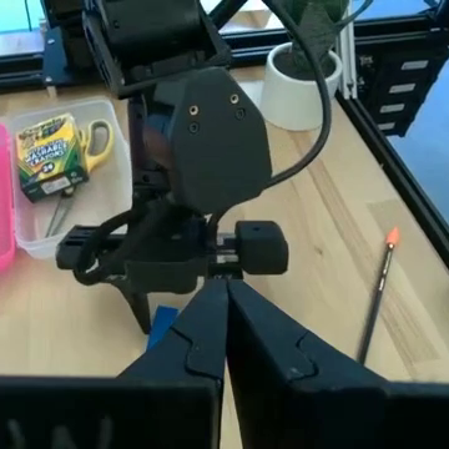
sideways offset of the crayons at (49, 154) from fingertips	left by 17 cm
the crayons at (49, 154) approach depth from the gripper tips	37 cm
